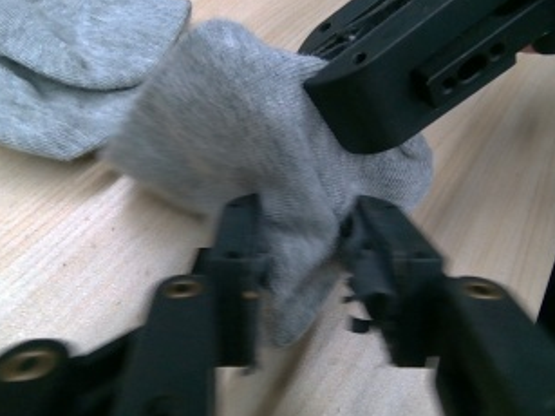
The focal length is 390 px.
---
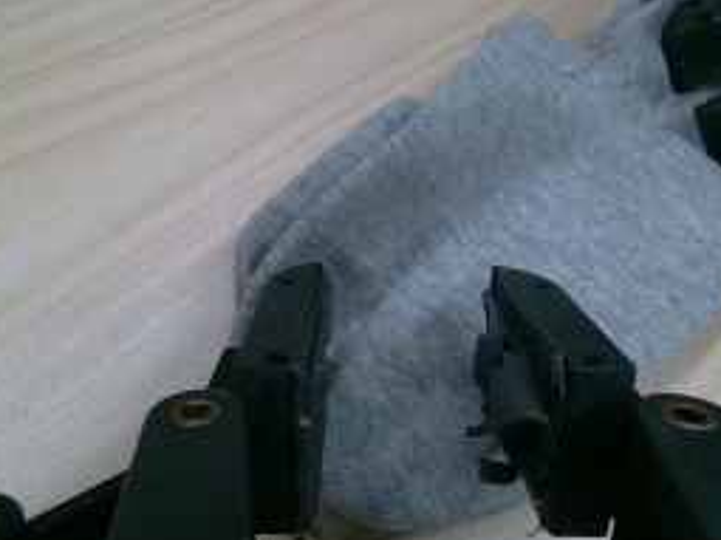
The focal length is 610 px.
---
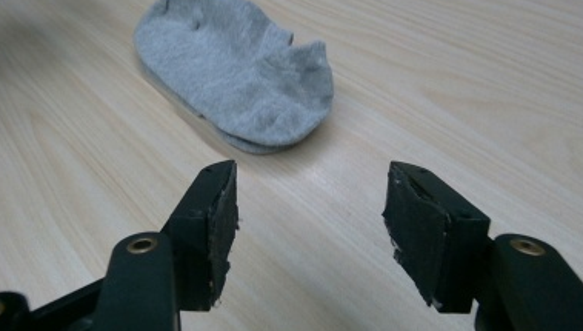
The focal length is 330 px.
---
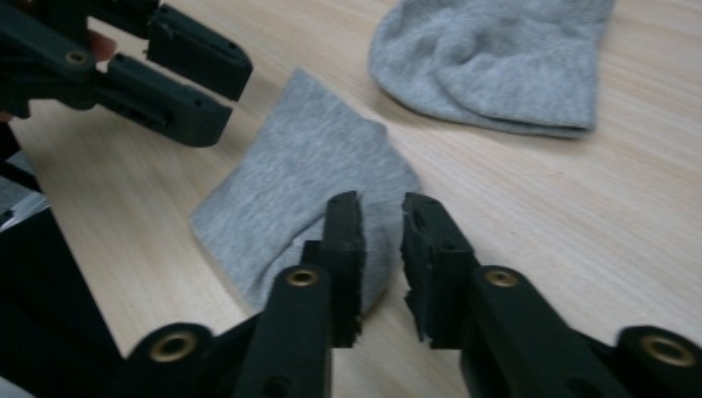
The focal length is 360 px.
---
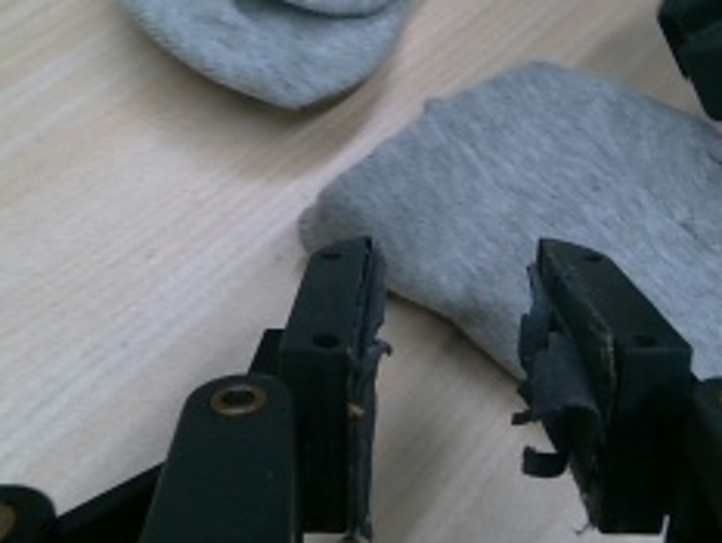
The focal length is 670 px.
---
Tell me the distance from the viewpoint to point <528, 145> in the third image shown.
About 0.180 m.
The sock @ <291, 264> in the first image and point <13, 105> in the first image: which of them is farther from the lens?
My answer is point <13, 105> in the first image.
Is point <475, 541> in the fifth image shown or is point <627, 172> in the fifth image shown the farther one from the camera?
Probably point <627, 172> in the fifth image shown.
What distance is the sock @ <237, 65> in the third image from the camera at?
It's 0.208 m away.
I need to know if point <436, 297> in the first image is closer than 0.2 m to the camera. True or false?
True
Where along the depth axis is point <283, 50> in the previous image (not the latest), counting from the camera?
Roughly 0.204 m from the viewpoint.
